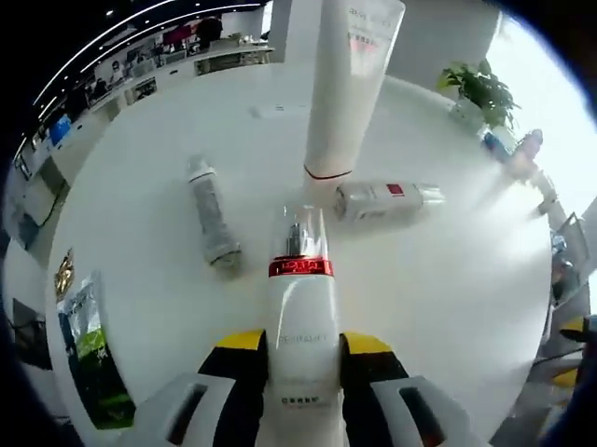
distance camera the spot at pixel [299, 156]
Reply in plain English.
21.8cm.

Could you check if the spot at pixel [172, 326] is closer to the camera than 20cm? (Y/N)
Y

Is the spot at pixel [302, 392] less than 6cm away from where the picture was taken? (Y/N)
N

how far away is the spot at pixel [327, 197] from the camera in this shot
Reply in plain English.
I'd say 17.1cm.

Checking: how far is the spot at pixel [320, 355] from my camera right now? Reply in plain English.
The depth is 8.4cm.

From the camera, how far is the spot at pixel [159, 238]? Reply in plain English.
Roughly 15.0cm from the viewpoint.

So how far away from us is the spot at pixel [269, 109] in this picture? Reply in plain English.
Looks like 28.4cm.

